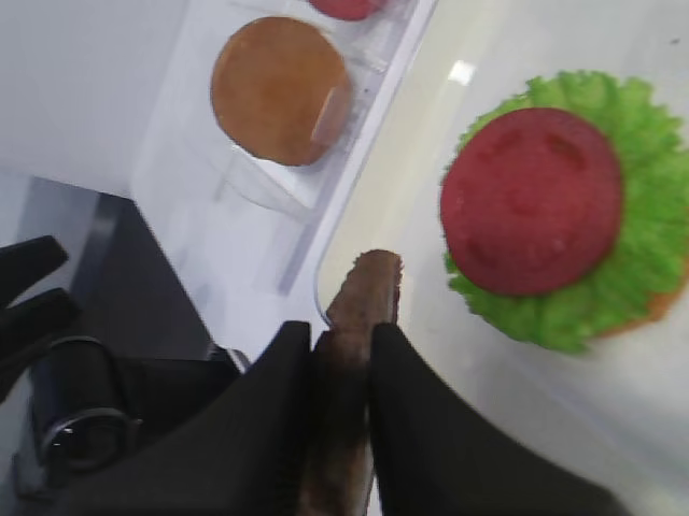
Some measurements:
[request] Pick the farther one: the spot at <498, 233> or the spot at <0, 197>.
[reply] The spot at <0, 197>.
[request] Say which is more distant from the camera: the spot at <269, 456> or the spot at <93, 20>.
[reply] The spot at <93, 20>.
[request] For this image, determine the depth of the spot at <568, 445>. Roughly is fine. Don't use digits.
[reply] Nine inches.
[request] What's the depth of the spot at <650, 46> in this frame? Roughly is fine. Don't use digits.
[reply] Nine inches.
